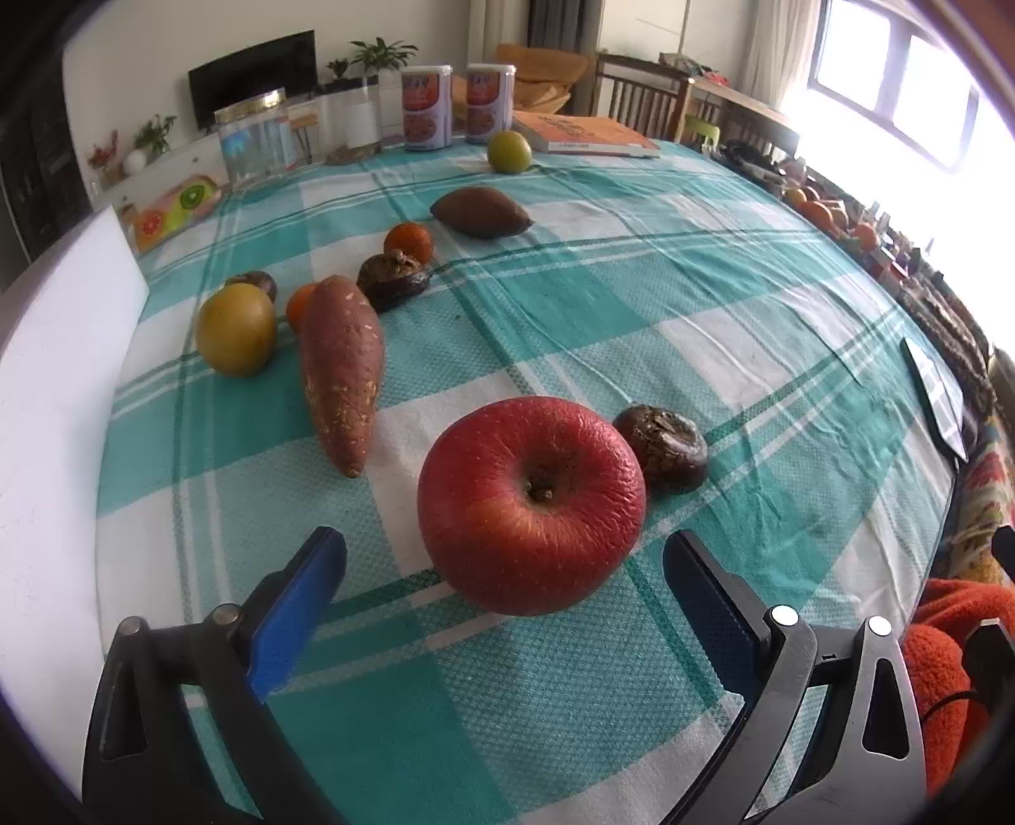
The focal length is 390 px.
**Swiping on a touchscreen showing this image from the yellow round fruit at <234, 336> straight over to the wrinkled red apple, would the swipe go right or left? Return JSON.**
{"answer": "right"}

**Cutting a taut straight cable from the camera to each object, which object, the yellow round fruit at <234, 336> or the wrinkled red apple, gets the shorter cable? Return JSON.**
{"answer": "the wrinkled red apple"}

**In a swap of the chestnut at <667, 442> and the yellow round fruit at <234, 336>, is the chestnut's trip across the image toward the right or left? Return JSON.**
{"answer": "left"}

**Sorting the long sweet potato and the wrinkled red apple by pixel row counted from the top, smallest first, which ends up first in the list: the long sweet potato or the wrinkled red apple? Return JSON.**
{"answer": "the long sweet potato"}

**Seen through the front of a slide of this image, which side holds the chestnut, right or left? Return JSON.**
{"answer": "right"}

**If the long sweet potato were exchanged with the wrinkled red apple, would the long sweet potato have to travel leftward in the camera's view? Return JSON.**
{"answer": "no"}

